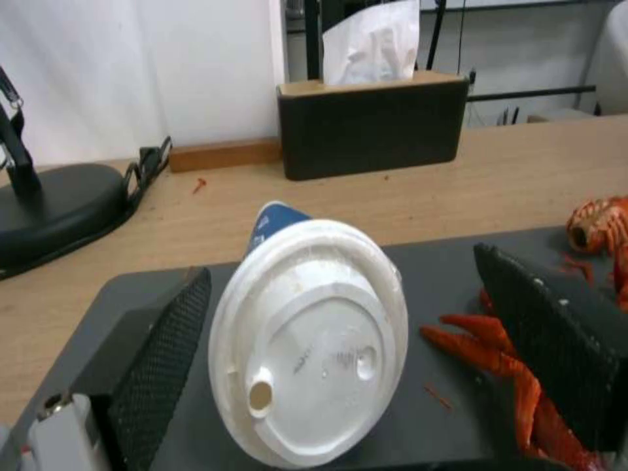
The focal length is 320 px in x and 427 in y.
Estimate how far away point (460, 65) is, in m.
2.450
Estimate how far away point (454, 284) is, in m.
0.244
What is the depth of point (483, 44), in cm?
242.5
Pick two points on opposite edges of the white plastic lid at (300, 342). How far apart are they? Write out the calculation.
True size ≈ 8.5 cm
Edges: (215, 314), (401, 376)
Apparent size = √((401 − 215)² + (376 − 314)²) = 196 px
